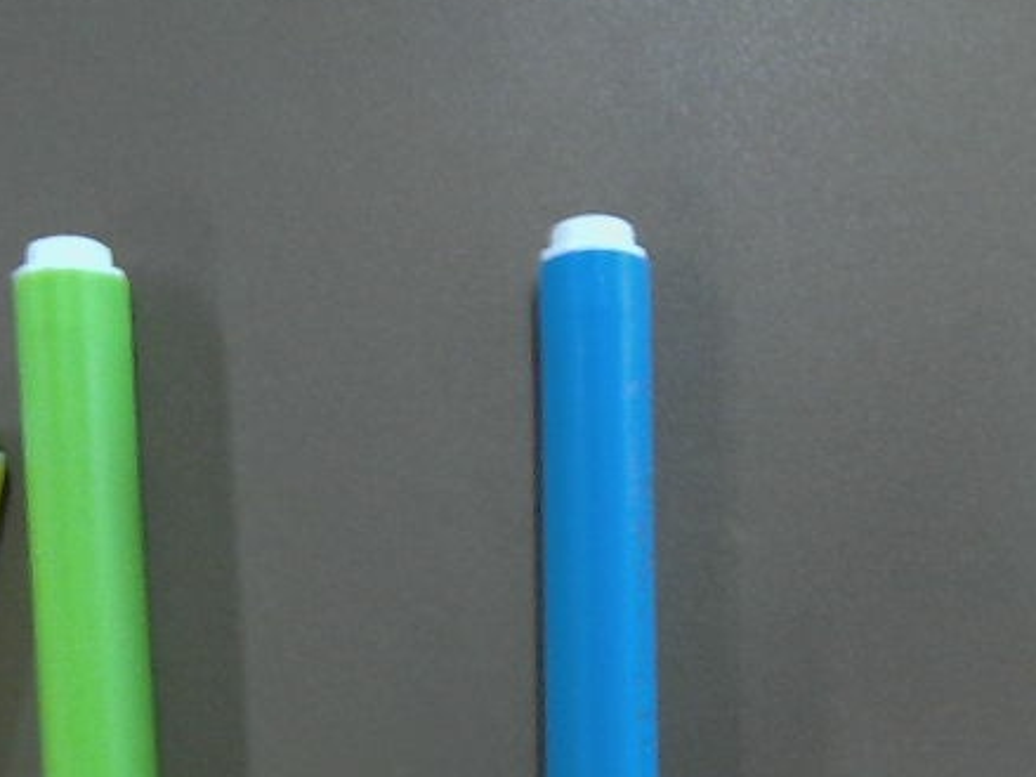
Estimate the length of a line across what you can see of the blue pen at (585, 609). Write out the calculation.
True size ≈ 1.5 cm
Opposite edges: (546, 610), (654, 608)
Apparent size = √((654 − 546)² + (610 − 608)²) = 108 px
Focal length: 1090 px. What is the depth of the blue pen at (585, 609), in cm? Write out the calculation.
Distance from the camera = focal length × true size / apparent size = 1090 × 1.5 / 108 = 15.1 cm
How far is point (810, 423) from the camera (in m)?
0.161
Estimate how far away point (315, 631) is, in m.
0.160
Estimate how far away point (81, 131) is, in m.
0.168
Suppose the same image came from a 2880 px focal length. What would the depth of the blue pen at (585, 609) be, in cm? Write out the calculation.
Distance from the camera = focal length × true size / apparent size = 2880 × 1.5 / 108 = 40.0 cm
